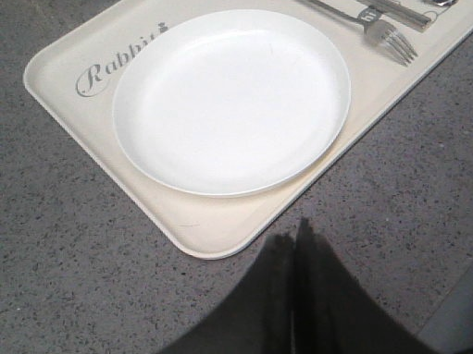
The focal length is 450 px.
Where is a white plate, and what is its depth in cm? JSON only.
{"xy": [235, 100], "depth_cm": 36.8}
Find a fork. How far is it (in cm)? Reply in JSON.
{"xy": [381, 33], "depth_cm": 37.8}
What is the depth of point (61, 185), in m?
0.341
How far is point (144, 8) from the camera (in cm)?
43.7
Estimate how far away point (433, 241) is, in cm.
30.0
